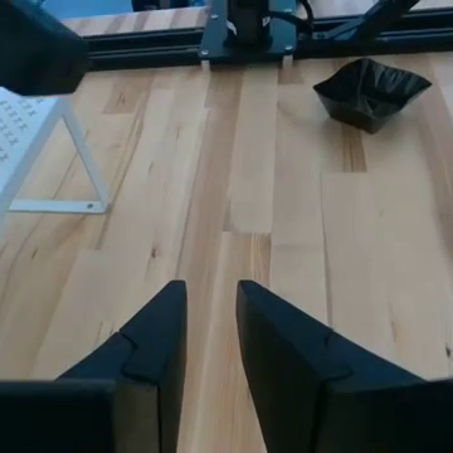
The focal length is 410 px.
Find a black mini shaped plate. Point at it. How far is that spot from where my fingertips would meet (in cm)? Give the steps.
Where the fingertips would meet: pixel (214, 301), depth: about 11.0 cm
Black mini shaped plate: pixel (370, 88), depth: about 44.3 cm
Ahead = object depth - fingertip depth = 44.3 - 11.0 = 33.3 cm
Right of the fingertips: about 20.2 cm
Down from the fingertips: about -17.4 cm
Distance = sqrt(ahead^2 + right^2 + down^2) = sqrt(33.3^2 + 20.2^2 + (-17.4)^2) = 42.7 cm
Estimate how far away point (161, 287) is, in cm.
34.4
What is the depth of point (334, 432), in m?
0.06
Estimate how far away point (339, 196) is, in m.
0.38
